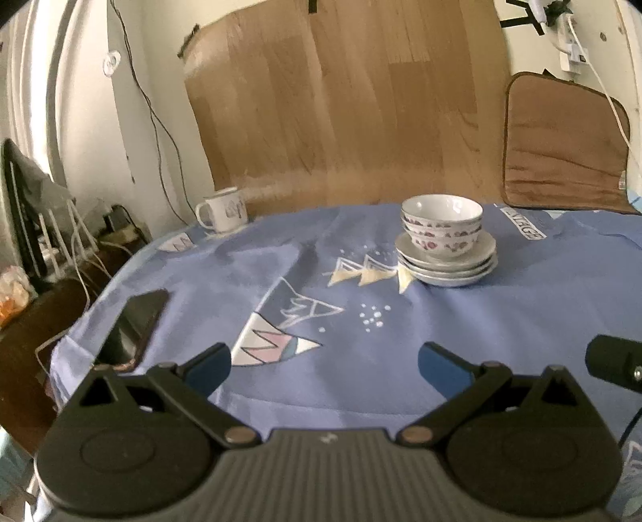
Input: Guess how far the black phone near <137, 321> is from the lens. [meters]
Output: 0.357 meters
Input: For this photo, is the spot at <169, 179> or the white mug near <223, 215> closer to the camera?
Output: the white mug near <223, 215>
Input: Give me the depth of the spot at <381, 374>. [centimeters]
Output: 23.1 centimeters
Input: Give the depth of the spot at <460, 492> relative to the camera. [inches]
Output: 1.5 inches
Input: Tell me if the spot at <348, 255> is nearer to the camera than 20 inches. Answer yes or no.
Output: yes
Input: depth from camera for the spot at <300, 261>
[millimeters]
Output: 405 millimeters
